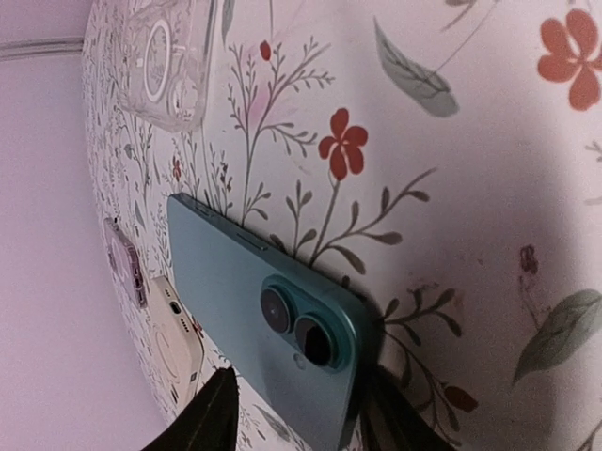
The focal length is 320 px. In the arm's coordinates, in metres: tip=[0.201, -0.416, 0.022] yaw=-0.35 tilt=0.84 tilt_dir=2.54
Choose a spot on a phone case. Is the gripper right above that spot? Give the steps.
Phone case: pixel (176, 345)
Where the gripper would land: (308, 377)
Offset right in the picture ≈ -0.140 m
Offset up in the picture ≈ -0.069 m, after correcting for the viewing angle (in raw pixels, the point is above the landing spot)
Picture right, in the arm's axes = (cos(yaw), sin(yaw)) = (cos(-0.35), sin(-0.35)) = (0.939, -0.343)
Picture up, in the arm's axes = (-sin(yaw), cos(yaw)) = (0.343, 0.939)
Move = offset right · picture right + offset up · picture up = -0.140 · (0.939, -0.343) + (-0.069) · (0.343, 0.939) = (-0.155, -0.017) m
Goal = tip + move = (0.201, -0.416) + (-0.155, -0.017) = (0.046, -0.433) m
Distance to move = √((-0.155)² + (-0.017)²) = 0.156 m
Lined up (within 0.02 m)? 0.156 ≥ 0.02, so no
